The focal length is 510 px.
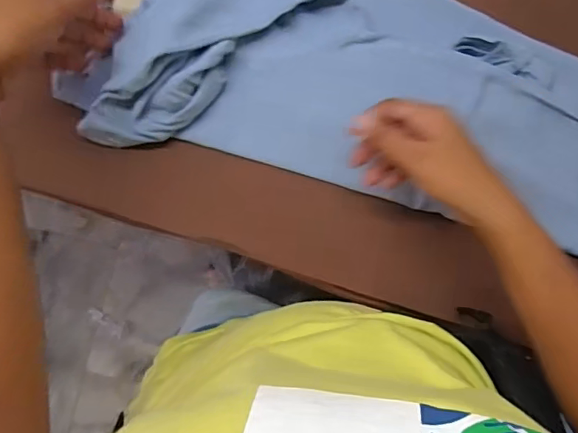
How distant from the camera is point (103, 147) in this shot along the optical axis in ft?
1.542

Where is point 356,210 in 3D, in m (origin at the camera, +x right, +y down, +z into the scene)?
(0.067, -0.006, 0.484)

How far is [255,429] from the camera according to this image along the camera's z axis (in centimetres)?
20.8

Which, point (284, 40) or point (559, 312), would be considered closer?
point (559, 312)

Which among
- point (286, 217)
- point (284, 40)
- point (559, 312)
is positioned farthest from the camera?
point (286, 217)

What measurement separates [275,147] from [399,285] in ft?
0.566

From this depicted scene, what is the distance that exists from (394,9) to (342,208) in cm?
18.8

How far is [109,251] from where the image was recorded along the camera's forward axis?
1352 mm

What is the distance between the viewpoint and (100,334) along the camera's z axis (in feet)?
4.432

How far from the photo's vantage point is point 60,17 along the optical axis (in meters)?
0.372

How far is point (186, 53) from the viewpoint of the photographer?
16.89 inches

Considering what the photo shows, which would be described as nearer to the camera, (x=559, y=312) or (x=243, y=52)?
(x=559, y=312)

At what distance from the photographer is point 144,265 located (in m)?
1.382

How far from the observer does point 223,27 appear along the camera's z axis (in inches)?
17.05

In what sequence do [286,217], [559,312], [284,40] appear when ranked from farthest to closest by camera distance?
[286,217] > [284,40] > [559,312]

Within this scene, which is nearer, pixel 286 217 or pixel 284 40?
pixel 284 40

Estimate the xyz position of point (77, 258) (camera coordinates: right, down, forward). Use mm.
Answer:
(-499, 101, 1372)

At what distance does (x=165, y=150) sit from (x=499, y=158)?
307 millimetres

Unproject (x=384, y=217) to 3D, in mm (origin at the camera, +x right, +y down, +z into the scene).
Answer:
(92, 1, 476)

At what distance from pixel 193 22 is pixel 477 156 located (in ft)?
0.825

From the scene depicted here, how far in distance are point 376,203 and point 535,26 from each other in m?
0.297

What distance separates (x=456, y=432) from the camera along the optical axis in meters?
0.227

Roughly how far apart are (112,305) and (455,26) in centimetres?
115.1
